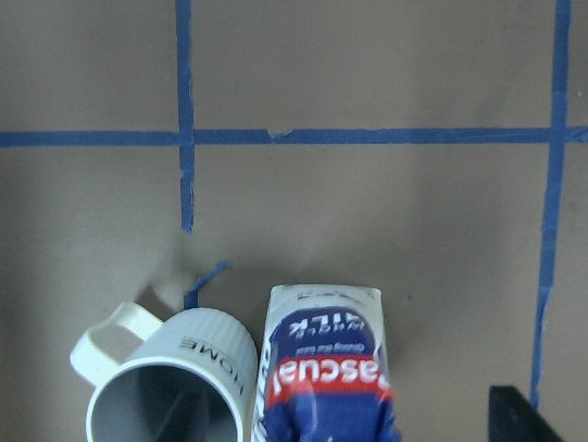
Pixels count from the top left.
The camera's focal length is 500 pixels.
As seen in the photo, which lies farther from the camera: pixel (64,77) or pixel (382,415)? Pixel (64,77).
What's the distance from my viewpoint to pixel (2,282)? 36.1 cm.
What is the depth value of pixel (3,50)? 33.7 cm.
